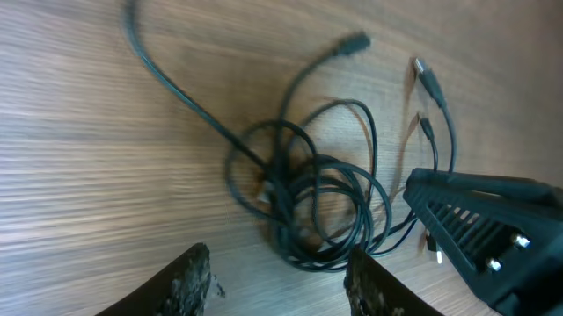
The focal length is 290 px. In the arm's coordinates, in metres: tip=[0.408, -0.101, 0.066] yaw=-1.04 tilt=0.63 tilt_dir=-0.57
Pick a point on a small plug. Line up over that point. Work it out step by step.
Small plug: pixel (354, 43)
Spot straight below the gripper: (202, 195)
Error right in the picture ≈ 0.115 m
Error up in the picture ≈ 0.096 m
Picture right, in the arm's axes = (cos(yaw), sin(yaw)) = (cos(-1.04), sin(-1.04)) = (0.506, -0.862)
Picture up, in the arm's axes = (-sin(yaw), cos(yaw)) = (0.862, 0.506)
Move = error right · picture right + error up · picture up = 0.115 · (0.506, -0.862) + 0.096 · (0.862, 0.506) = (0.141, -0.051) m
New position = tip + move = (0.408, -0.101) + (0.141, -0.051) = (0.549, -0.152) m
Length of the move = √(0.141² + (-0.051)²) = 0.150 m
Lined up before the move (within 0.02 m)? 0.150 ≥ 0.02, so no
